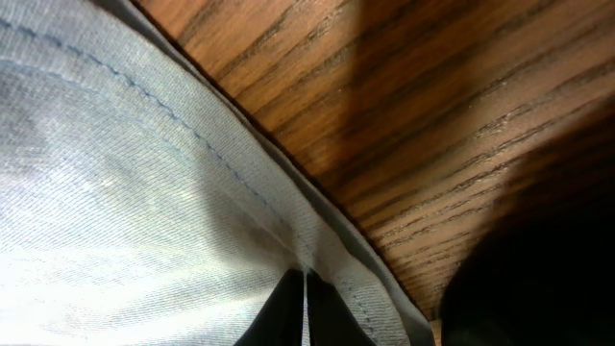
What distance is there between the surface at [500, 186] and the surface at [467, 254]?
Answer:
Close to 2.3 centimetres.
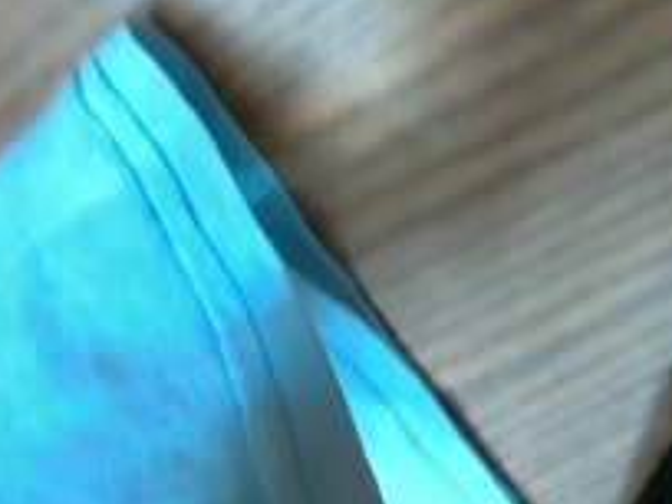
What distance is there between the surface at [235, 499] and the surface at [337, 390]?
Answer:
Close to 3.9 centimetres.
